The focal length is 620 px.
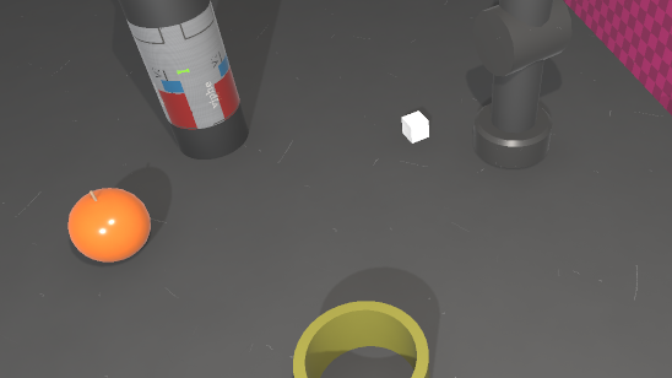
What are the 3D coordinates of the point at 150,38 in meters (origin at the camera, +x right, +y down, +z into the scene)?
(-0.162, -0.131, 0.571)

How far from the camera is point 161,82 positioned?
1.988 ft

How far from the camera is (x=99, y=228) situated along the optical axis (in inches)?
20.94

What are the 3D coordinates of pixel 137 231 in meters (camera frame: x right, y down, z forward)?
(-0.169, 0.037, 0.548)

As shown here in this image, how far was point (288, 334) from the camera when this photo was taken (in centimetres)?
48.9

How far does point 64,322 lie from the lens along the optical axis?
0.53 meters

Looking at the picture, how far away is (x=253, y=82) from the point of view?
0.76m

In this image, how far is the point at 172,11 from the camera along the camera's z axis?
1.818 feet

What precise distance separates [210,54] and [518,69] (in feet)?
0.93

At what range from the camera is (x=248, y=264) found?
549mm

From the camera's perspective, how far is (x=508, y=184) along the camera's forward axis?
0.58 m

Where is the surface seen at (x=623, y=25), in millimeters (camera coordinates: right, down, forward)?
(526, -300, 1098)

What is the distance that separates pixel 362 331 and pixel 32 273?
0.31 m

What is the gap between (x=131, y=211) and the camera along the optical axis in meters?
0.55
